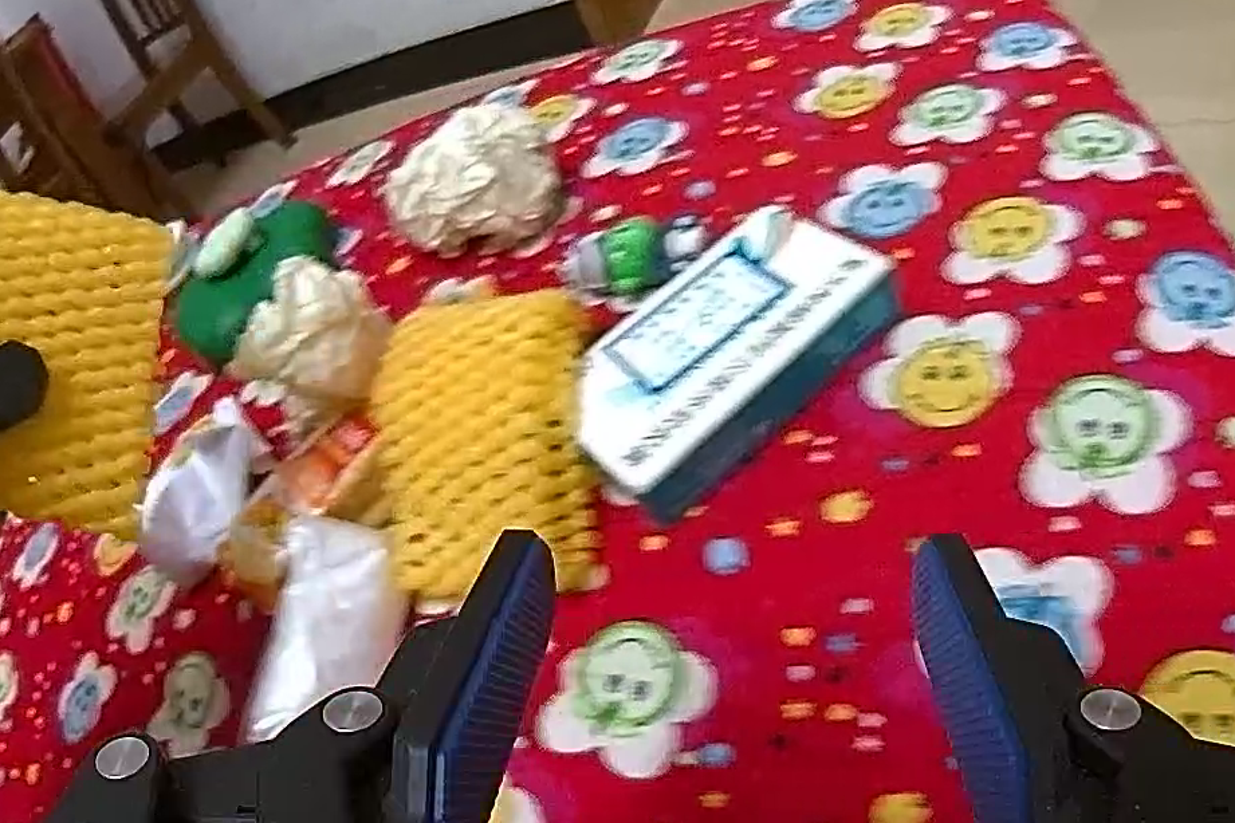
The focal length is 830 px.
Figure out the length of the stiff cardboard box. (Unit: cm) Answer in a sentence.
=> It's about 9.0 centimetres long.
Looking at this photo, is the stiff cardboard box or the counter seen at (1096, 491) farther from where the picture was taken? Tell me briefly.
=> The stiff cardboard box.
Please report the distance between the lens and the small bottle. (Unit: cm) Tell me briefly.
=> About 25.6 centimetres from the camera.
